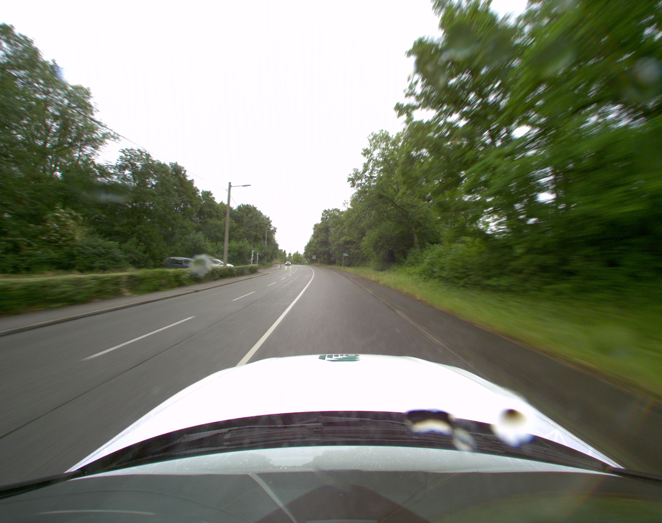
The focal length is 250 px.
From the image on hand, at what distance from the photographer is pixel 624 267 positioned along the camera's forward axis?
5.74m

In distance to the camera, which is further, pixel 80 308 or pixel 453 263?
pixel 453 263

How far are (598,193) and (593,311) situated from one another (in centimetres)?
309

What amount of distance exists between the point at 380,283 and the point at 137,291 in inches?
493

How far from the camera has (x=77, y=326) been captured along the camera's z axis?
6.10 metres

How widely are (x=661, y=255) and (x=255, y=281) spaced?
20.1 m

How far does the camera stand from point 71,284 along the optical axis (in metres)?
8.30

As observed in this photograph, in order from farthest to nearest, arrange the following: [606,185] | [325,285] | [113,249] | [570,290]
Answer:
[113,249] → [325,285] → [570,290] → [606,185]

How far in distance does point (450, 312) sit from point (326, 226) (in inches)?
2650

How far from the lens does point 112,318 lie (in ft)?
22.9

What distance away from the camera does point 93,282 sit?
8.80 metres

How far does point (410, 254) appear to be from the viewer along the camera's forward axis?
21281mm

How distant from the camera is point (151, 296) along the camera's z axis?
10760mm

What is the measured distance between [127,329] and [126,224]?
30.8 meters

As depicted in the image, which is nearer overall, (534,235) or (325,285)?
(534,235)

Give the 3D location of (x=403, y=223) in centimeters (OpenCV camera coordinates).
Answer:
(664, -355, 2411)

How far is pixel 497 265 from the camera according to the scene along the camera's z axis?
9.73 meters

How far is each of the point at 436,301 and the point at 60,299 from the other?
12.2 m

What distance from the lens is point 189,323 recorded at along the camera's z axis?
624 cm

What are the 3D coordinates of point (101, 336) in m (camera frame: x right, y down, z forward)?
(-4.99, 1.60, 5.27)

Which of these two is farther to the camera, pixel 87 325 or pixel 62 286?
pixel 62 286

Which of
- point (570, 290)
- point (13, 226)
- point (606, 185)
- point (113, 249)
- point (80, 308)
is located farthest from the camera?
point (113, 249)

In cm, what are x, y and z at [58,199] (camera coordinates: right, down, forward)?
(-2726, -585, 2440)
